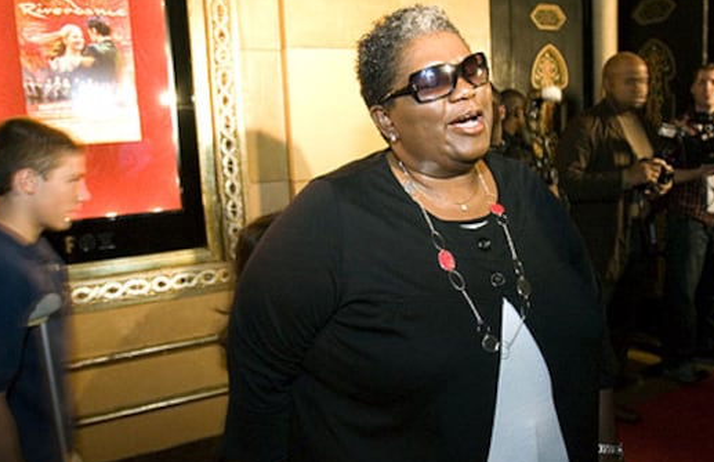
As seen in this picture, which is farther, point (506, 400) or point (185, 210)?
point (185, 210)

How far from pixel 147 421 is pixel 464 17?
269cm

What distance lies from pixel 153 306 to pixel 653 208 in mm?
3059

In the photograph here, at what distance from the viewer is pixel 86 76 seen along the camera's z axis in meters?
2.95

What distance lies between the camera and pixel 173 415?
10.7 feet

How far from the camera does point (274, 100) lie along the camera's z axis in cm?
331

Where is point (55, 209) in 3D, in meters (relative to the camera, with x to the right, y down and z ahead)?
(-0.78, -0.06, 1.77)

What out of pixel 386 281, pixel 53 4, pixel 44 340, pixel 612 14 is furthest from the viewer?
pixel 612 14

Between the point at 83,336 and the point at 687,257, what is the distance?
3434 millimetres

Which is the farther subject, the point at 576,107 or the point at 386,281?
the point at 576,107

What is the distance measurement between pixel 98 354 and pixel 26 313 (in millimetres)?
1637

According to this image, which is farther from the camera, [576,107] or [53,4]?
[576,107]

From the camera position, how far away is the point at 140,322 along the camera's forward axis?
3.12 metres

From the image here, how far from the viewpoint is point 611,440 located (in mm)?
1616

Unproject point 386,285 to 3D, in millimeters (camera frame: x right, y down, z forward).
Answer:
(53, 100, 1253)

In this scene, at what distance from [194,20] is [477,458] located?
97.6 inches

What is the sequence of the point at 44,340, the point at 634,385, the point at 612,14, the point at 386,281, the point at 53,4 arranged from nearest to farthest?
the point at 386,281 < the point at 44,340 < the point at 53,4 < the point at 634,385 < the point at 612,14

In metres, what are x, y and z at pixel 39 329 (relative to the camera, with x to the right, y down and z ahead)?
(-0.74, 0.23, 1.57)

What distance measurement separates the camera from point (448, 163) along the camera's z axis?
1351 millimetres

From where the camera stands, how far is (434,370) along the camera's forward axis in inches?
49.0

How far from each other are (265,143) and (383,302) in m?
2.20

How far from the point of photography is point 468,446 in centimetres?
127

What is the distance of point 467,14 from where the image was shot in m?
3.83
